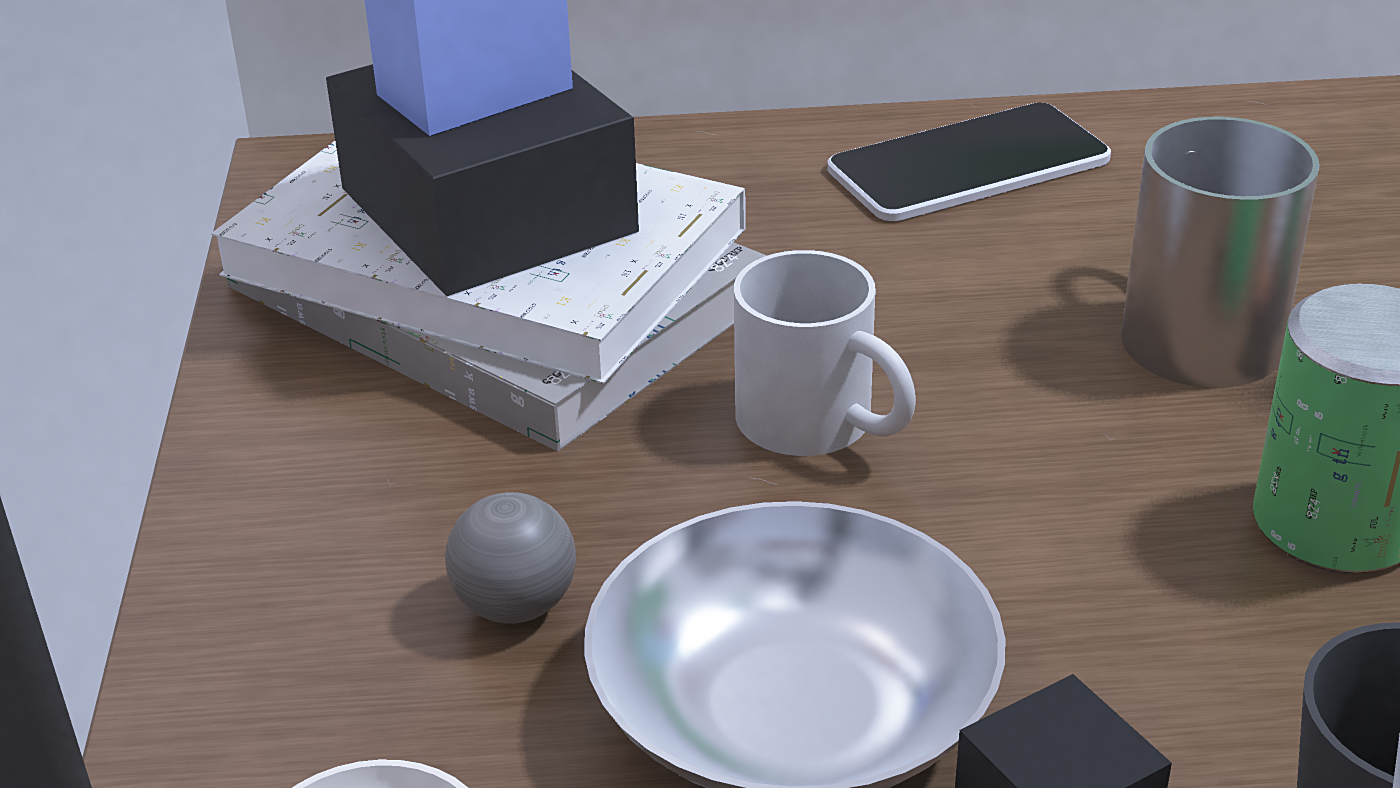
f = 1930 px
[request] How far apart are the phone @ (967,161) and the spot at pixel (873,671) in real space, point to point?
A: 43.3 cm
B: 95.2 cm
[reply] A
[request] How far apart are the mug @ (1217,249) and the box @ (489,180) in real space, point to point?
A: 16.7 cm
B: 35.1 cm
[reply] B
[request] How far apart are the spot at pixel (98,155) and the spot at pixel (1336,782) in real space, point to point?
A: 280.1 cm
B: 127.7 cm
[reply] A
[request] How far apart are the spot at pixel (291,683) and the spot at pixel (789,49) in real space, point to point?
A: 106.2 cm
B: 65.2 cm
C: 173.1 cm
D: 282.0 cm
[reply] B
